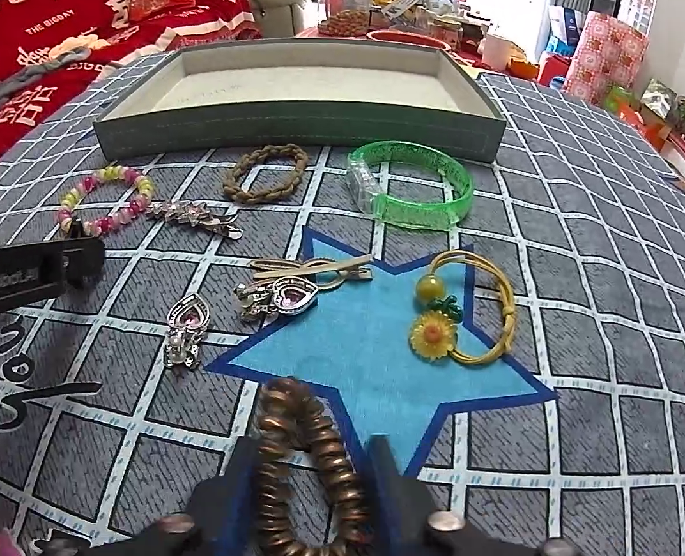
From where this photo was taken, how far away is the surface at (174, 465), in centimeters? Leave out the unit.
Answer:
11
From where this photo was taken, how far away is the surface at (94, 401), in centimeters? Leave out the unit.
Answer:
13
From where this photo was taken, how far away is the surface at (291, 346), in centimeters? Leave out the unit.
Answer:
15
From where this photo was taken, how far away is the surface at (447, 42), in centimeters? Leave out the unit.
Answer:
100
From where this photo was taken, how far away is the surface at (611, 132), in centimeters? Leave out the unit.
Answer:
39
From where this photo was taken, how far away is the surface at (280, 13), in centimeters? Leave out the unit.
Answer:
206
